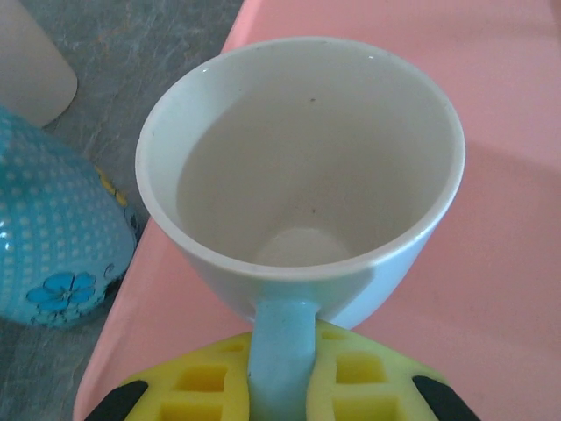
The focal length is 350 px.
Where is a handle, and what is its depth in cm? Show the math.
Pixel: (282, 351)
Edge pixels: (250, 358), (312, 363)
Size in the image = √((312 - 250)² + (363 - 358)²) = 62 px
True size ≈ 1.2 cm
Depth = focal length × true size / size in the image = 350 × 1.2 / 62 = 6.8 cm
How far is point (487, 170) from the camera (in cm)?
20.2
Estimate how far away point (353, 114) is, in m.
0.12
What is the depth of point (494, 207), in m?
0.19
